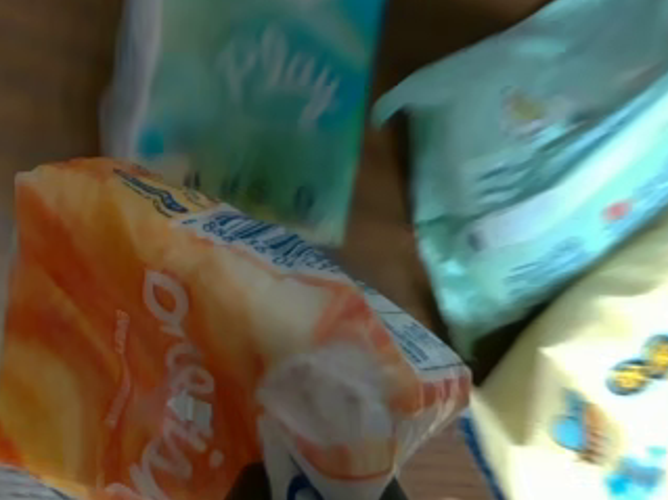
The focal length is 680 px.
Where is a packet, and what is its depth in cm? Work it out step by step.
Pixel: (235, 103)
Edge pixels: (123, 28), (368, 71)
Span in the image = sqrt((368 - 123)^2 + (71 - 28)^2) = 249 px
Physical span ≈ 5.1 cm
Depth = focal length * physical span / span in the image = 680 * 5.1 / 249 = 13.9 cm
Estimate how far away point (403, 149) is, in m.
0.18
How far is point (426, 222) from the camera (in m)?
0.16
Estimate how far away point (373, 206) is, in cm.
17.8
